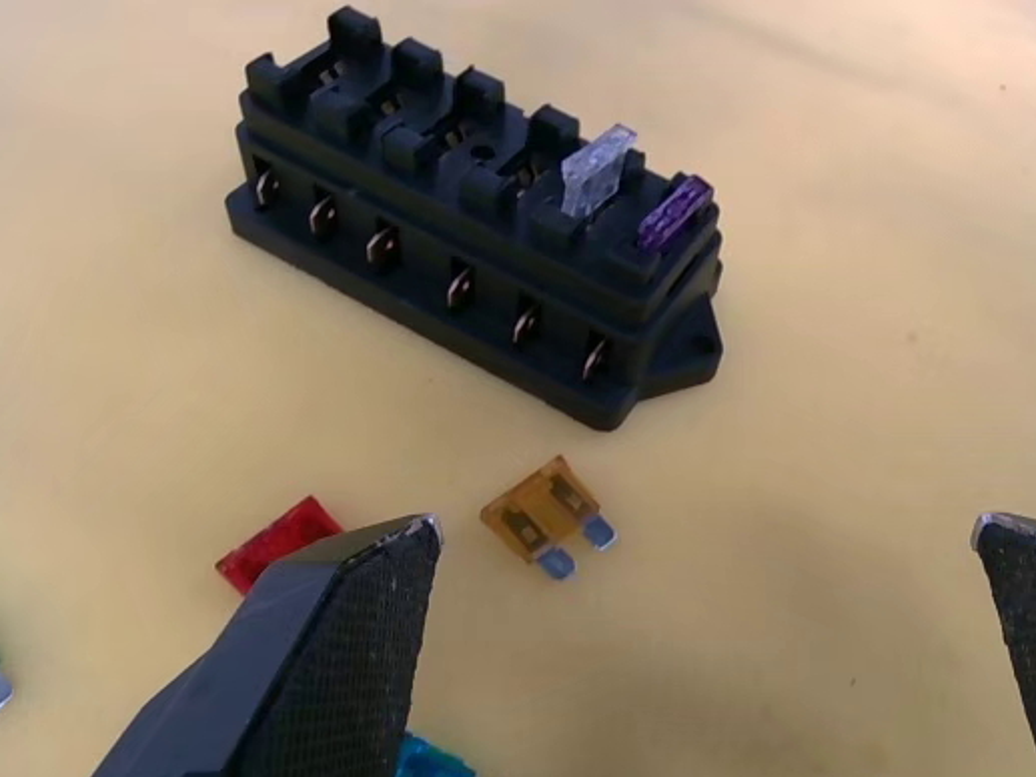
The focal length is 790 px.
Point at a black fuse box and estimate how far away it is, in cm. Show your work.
Position in the image: (399, 181)
Edges: (241, 95), (720, 343)
Apparent size = sqrt((720 - 241)^2 + (343 - 95)^2) = 539 px
Real size ≈ 10.5 cm
Distance = focal length * real size / apparent size = 790 * 10.5 / 539 = 15.4 cm
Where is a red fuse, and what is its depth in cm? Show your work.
Position in the image: (305, 521)
Edges: (225, 577), (326, 513)
Apparent size = sqrt((326 - 225)^2 + (577 - 513)^2) = 120 px
Real size ≈ 1.8 cm
Distance = focal length * real size / apparent size = 790 * 1.8 / 120 = 11.8 cm
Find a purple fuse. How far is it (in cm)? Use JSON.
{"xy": [662, 225], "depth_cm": 13.7}
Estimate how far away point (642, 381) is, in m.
0.156
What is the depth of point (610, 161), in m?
0.142
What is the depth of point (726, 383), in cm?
16.8
